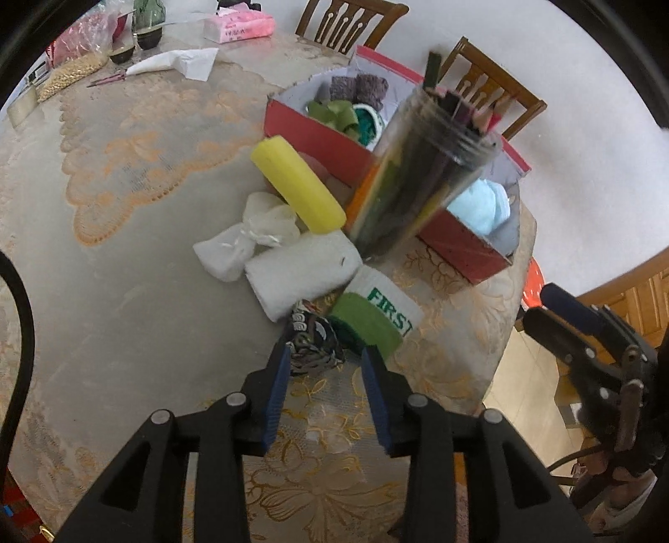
(1) Tell me if the white tissue near (282, 276) would slide into a 9 centimeters opening without touching the sides.
Solution: yes
(2) Find the depth of the pencil jar. Give it in cm.
Solution: 10.5
(3) What's the spatial distance between the pencil jar near (428, 155) and the yellow sponge near (275, 157), in cm?
Solution: 7.9
